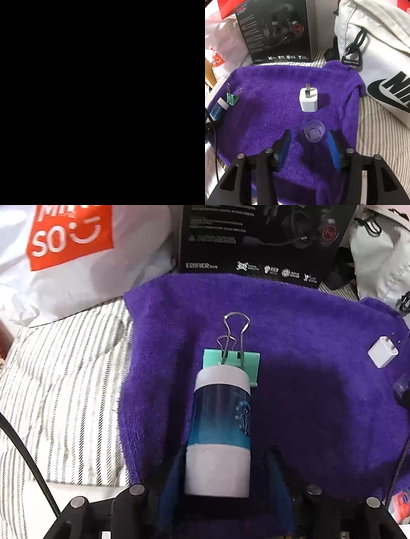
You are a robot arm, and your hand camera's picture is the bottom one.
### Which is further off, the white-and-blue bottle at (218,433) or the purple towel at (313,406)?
the purple towel

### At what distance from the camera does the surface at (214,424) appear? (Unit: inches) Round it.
approximately 4 in

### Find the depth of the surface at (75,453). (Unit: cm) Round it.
approximately 12 cm

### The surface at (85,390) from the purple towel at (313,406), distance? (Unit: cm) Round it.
approximately 19 cm

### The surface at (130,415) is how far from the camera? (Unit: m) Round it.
approximately 0.11 m

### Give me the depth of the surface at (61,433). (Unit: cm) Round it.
approximately 13 cm

